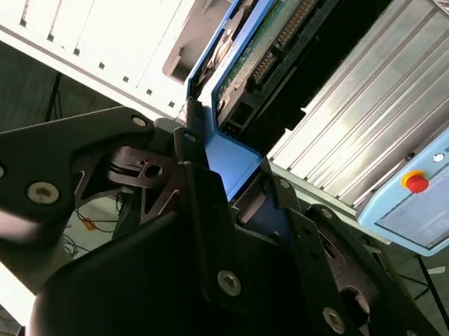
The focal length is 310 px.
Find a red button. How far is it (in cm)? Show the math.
Location: (416, 183)
Opposite edges: (410, 190), (423, 177)
Apparent size = sqrt((423 - 410)**2 + (190 - 177)**2) = 18 px
True size ~ 2.8 cm
Distance = focal length * true size / apparent size = 310 * 2.8 / 18 = 48.2 cm
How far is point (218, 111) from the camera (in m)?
0.143
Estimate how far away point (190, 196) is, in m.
0.084
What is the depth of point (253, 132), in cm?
13.1
